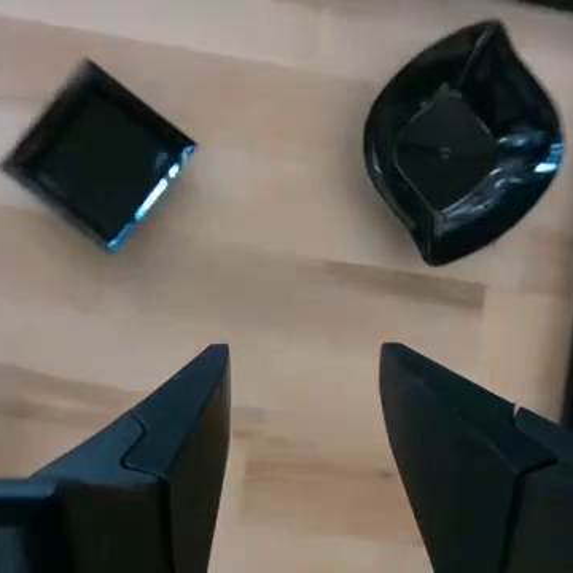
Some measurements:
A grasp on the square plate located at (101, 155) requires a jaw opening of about 6.2 cm.
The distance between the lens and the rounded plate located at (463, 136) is 23.1 cm.
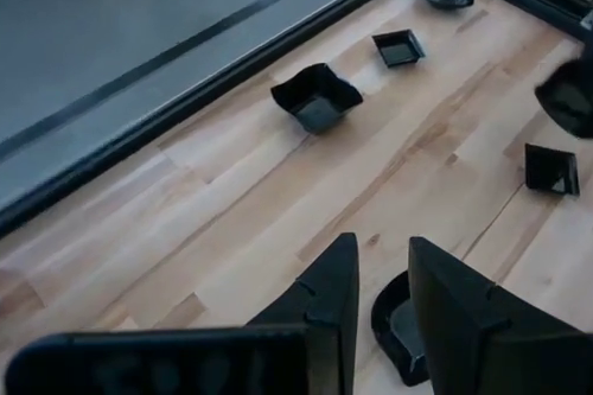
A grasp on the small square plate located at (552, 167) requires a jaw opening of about 6.0 cm.
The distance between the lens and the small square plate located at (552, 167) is 45.1 cm.
